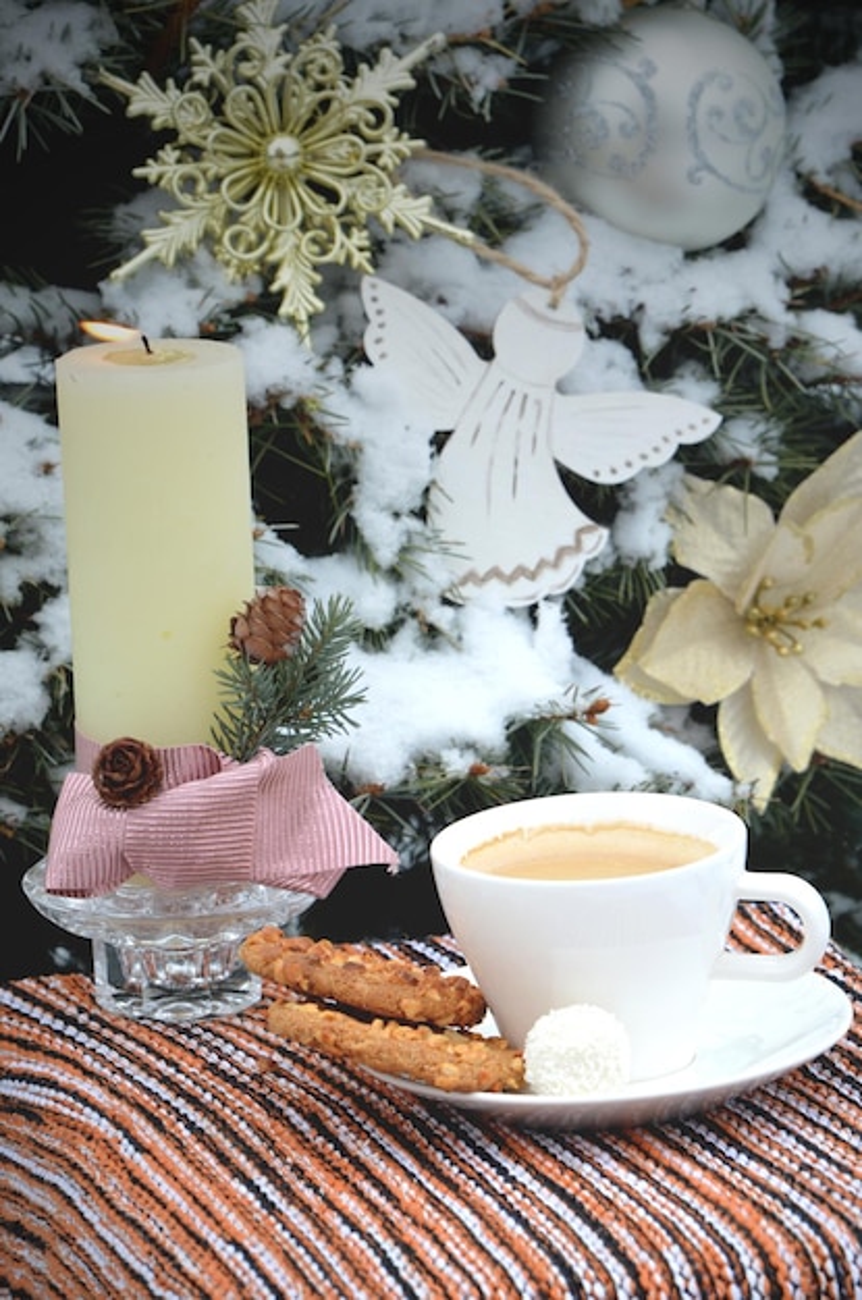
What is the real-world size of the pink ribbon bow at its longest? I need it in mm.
About 88 mm, I think.

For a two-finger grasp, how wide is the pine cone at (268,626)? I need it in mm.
It's about 19 mm across.

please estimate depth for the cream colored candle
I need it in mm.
It's 773 mm away.

